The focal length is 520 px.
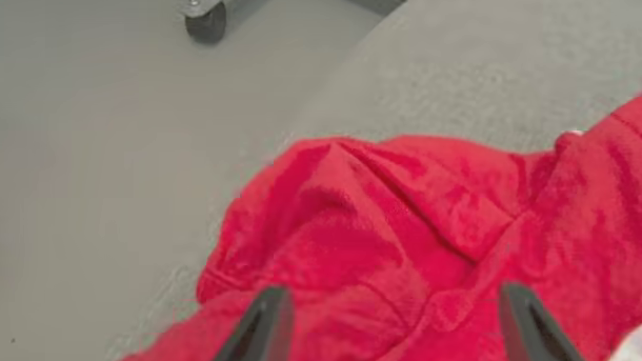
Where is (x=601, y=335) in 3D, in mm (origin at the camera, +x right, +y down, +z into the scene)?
(96, 53, 160)

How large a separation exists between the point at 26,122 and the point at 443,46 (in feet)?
2.27

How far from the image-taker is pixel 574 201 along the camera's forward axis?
0.618 ft

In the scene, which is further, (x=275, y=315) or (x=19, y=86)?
(x=19, y=86)

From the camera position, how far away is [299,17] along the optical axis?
86.7 centimetres

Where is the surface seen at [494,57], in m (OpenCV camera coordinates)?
(0.095, -0.068, 0.285)

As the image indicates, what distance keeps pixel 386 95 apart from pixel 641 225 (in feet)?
0.48

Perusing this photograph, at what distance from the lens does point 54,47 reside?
90.0cm

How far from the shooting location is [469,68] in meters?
0.29

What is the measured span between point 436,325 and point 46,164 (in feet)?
2.27

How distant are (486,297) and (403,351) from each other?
39 millimetres

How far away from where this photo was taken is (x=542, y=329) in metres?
0.08

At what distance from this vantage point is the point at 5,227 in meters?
0.68

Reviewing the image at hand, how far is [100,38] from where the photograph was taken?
0.91m

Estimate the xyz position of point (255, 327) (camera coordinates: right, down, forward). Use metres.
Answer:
(-0.012, 0.026, 0.091)

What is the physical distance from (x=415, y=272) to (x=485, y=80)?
0.459 feet

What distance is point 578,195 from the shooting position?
7.42 inches

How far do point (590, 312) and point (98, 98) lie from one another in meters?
0.79

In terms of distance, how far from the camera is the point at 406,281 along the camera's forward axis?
7.29 inches
